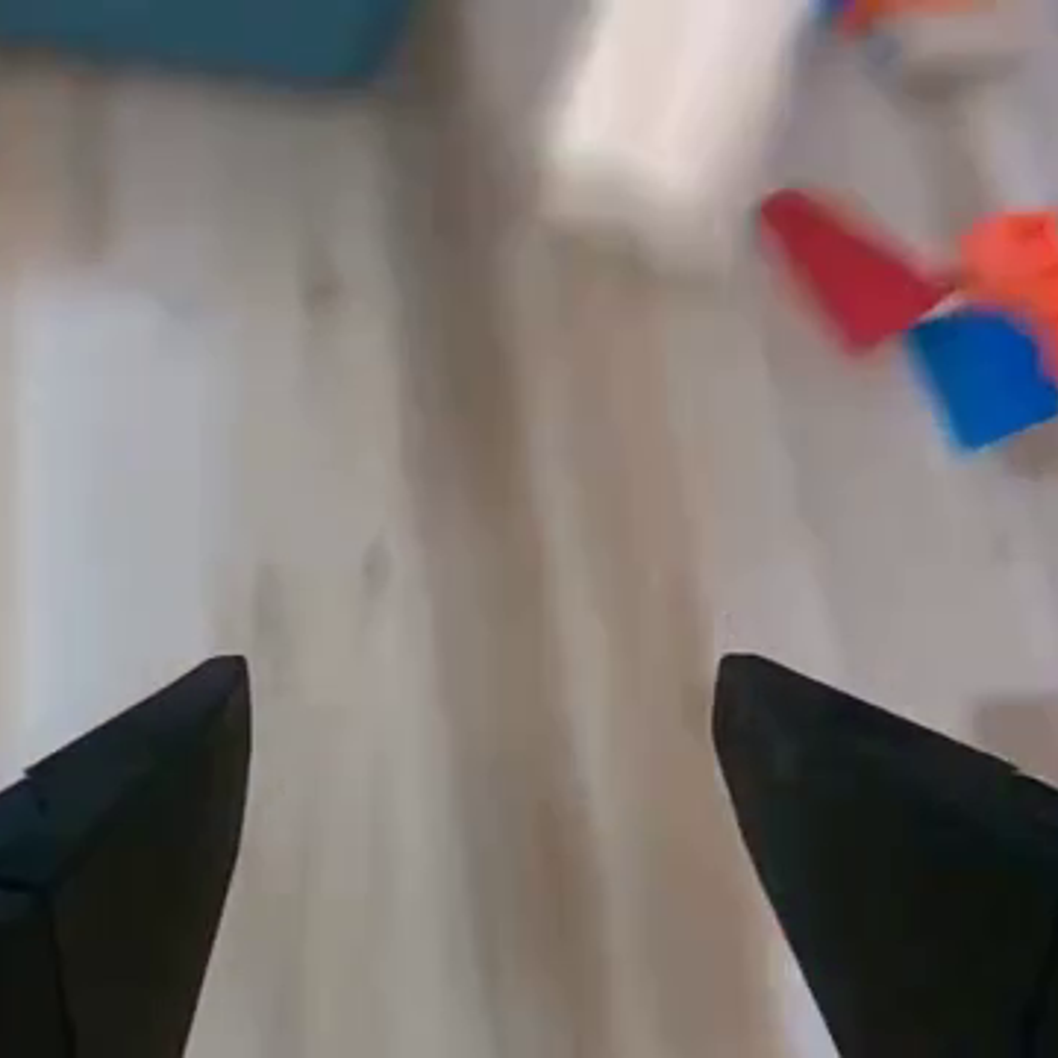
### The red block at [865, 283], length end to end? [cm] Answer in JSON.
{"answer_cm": 5.4}

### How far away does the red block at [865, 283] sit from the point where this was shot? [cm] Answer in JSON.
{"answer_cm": 30.2}

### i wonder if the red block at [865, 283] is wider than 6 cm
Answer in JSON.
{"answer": false}

